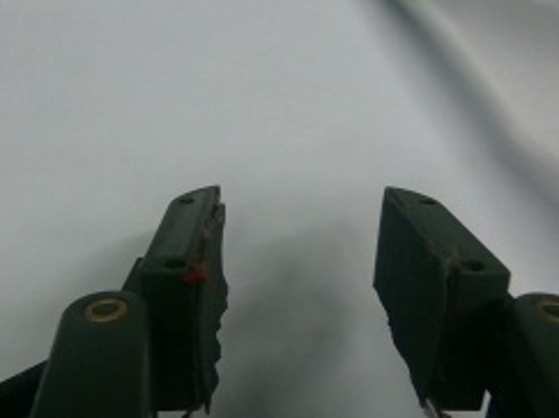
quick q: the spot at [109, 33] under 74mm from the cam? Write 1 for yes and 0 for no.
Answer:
0
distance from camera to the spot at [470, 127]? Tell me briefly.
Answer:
Maybe 152mm.
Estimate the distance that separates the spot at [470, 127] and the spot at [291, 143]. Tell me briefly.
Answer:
Around 55mm, point to point.
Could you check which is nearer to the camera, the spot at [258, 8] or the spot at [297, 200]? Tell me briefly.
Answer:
The spot at [297, 200], by the look of it.
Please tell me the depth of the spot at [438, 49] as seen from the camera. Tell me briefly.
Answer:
167mm from the camera.
